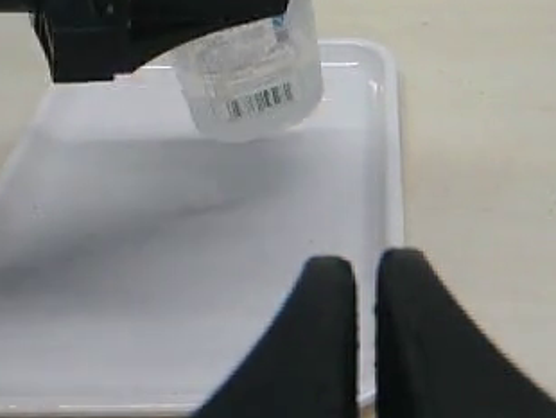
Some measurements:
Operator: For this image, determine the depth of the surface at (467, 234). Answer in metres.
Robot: roughly 0.402m
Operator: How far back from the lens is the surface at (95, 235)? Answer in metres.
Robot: roughly 0.422m
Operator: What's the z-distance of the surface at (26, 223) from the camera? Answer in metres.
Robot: roughly 0.430m
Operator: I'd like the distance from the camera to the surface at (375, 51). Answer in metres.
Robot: roughly 0.509m
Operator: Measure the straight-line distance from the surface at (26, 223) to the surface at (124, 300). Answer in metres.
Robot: roughly 0.074m
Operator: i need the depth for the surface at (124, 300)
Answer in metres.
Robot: roughly 0.390m
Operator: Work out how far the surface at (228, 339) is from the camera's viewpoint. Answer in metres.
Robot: roughly 0.368m
